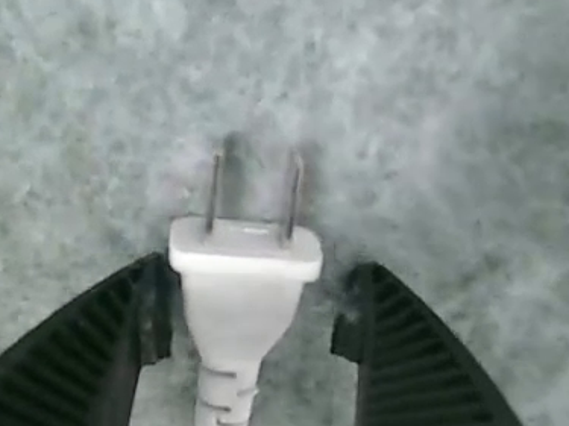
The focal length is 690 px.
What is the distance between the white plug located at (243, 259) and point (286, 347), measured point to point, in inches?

The Euclidean distance from the white plug located at (243, 259) to point (286, 347) measures 1.3 inches.

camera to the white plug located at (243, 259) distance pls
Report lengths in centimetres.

The z-distance from the camera to the white plug located at (243, 259) is 10.8 centimetres.

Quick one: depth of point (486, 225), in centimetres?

The range from the camera to point (486, 225) is 12.9 centimetres.

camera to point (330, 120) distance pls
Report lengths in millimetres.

Relative to the camera, point (330, 120) sits at a depth of 114 millimetres.

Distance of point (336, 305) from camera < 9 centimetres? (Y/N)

N

